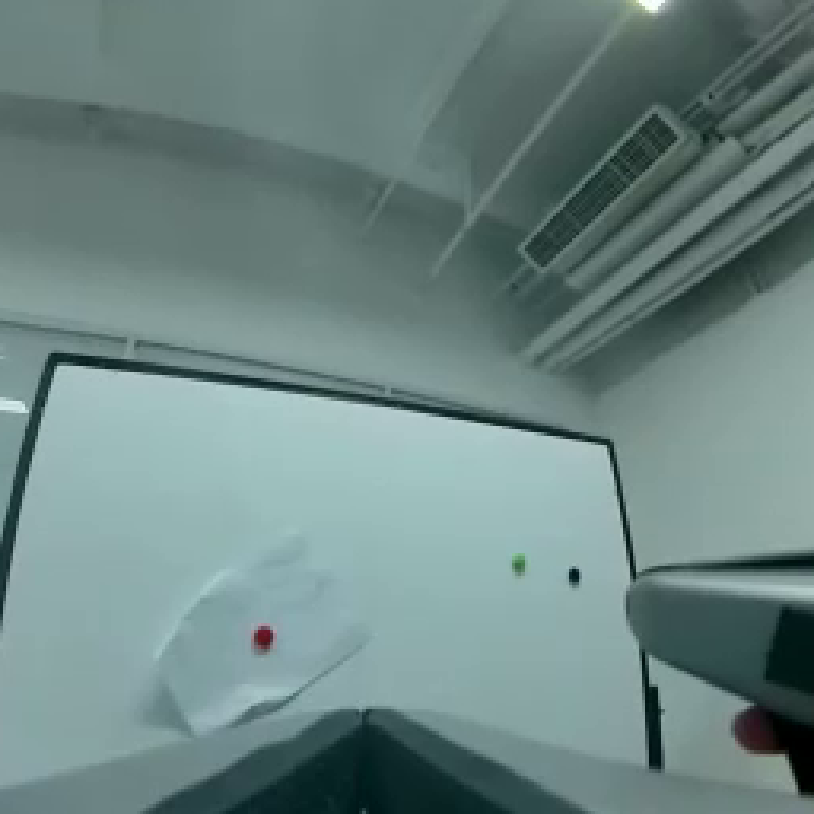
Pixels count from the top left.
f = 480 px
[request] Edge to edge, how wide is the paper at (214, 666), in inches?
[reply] 8 inches
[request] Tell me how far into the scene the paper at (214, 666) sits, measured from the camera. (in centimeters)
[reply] 63 centimeters
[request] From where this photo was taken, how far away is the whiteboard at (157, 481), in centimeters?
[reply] 70 centimeters
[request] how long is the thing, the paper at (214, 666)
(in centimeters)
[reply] 30 centimeters
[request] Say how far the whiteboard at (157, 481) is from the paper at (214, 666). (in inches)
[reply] 11 inches
